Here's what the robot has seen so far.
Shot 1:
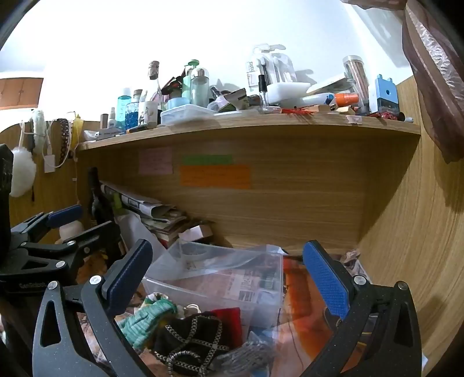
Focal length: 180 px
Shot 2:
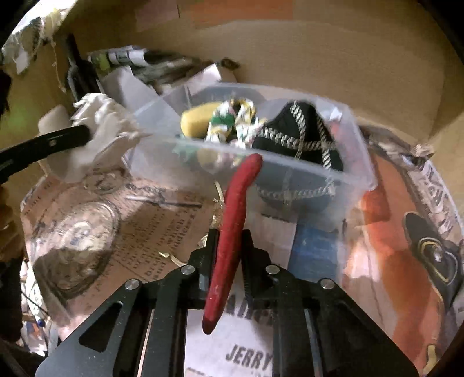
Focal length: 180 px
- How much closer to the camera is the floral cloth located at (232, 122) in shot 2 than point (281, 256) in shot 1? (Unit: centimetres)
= 17.0
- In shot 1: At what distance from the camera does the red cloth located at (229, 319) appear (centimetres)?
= 23.1
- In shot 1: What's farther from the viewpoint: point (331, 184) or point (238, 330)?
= point (331, 184)
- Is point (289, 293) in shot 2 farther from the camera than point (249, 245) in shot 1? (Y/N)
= N
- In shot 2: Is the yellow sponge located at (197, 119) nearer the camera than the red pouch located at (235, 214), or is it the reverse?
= red pouch
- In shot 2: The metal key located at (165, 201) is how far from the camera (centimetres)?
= 18.9
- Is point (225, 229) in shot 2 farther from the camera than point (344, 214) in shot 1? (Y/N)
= N
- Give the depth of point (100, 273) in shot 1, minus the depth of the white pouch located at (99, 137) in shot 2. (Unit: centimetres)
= 26.8
